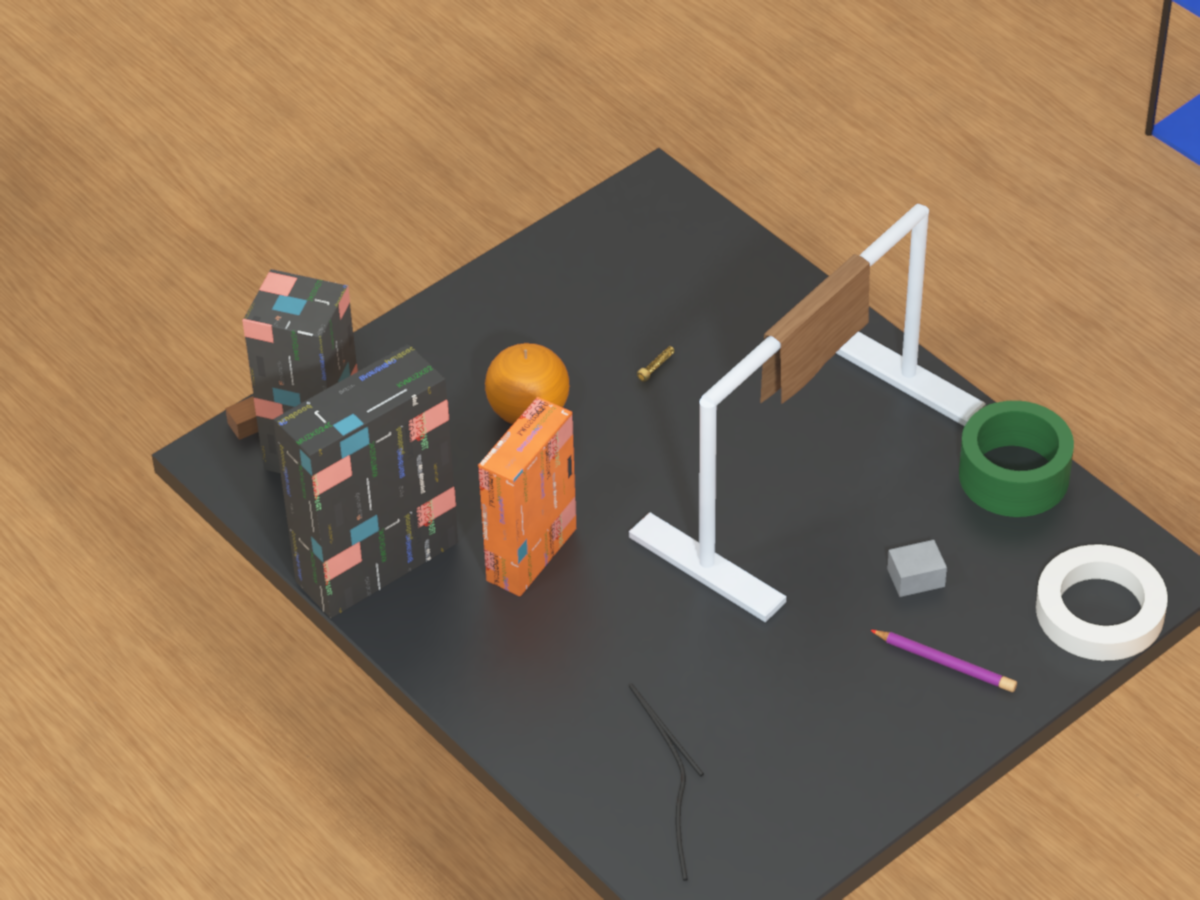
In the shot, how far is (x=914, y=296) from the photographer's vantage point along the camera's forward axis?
3008mm

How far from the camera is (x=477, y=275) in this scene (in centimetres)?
321.2

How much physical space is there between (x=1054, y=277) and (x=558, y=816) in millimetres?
1573

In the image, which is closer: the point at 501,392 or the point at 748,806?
the point at 748,806

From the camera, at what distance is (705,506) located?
287.0 cm

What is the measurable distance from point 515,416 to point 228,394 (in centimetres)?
103.6

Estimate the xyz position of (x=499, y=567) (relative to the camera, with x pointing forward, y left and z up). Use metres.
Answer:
(2.916, 0.091, -0.107)

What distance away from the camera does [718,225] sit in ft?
10.677

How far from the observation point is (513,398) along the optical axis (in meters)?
3.023

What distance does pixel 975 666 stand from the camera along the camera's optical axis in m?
2.853

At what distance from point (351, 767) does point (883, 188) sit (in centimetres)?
114.1

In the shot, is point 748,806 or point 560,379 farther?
point 560,379

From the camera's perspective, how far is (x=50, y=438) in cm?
395.2

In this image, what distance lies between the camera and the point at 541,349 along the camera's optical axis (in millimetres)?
3045

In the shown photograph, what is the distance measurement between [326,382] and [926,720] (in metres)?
0.621

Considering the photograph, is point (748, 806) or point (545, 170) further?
point (545, 170)

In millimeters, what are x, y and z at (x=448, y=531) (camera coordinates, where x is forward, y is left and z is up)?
(2953, 139, -75)
